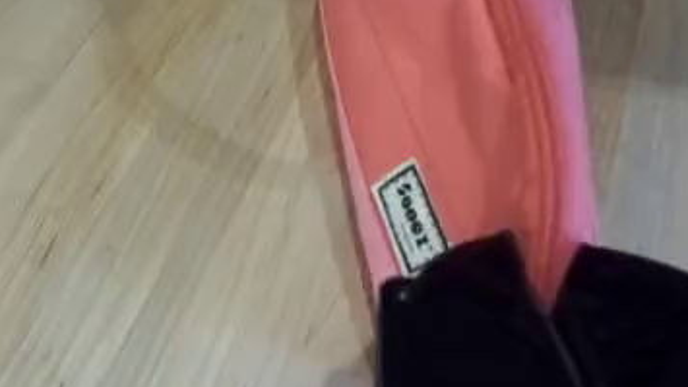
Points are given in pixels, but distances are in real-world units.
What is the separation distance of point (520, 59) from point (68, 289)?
172 mm

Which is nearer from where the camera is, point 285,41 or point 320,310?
point 320,310

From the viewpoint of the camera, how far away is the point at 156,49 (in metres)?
0.305

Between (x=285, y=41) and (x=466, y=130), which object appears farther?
(x=285, y=41)

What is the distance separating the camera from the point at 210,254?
0.858 ft

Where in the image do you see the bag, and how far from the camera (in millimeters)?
[458, 55], 201 millimeters

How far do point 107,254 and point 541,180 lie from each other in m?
0.160

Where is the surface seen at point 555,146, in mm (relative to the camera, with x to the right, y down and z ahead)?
(53, -12, 176)

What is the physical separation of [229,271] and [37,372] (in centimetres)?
7.1

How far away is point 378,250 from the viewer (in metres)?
0.217

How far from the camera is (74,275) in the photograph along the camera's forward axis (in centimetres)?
25.3

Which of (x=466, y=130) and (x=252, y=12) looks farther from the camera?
(x=252, y=12)

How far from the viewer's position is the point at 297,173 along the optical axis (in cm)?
28.1

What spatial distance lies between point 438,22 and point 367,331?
4.40 inches

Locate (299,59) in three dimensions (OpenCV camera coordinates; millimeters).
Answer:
(-19, -59, 309)

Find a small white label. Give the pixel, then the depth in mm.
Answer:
[409, 213], 207 mm

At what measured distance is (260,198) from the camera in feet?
0.901

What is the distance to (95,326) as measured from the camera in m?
0.245

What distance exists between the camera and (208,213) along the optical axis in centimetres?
26.9
